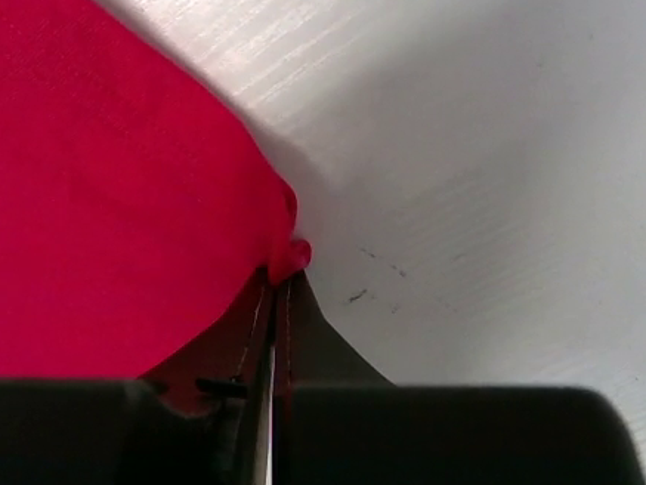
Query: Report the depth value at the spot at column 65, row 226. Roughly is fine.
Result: 0.14 metres
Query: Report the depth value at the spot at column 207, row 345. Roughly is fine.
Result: 0.09 metres
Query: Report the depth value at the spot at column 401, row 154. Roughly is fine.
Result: 0.13 metres
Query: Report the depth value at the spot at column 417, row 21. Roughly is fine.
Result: 0.11 metres
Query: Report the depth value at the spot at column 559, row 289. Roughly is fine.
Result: 0.15 metres
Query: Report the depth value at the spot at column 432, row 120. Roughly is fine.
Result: 0.13 metres
